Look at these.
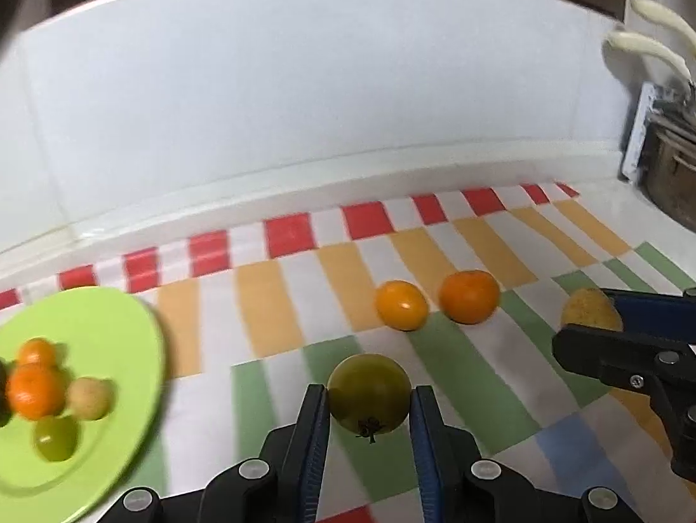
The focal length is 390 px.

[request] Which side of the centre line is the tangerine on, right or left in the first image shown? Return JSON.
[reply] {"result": "right"}
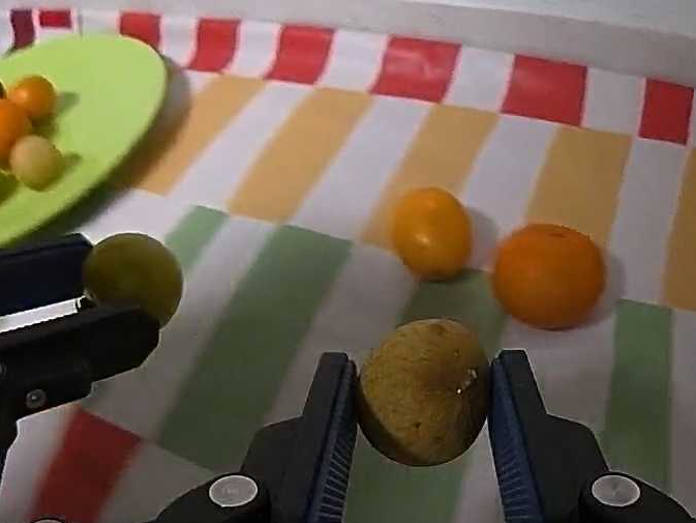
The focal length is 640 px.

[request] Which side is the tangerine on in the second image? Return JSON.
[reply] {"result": "right"}
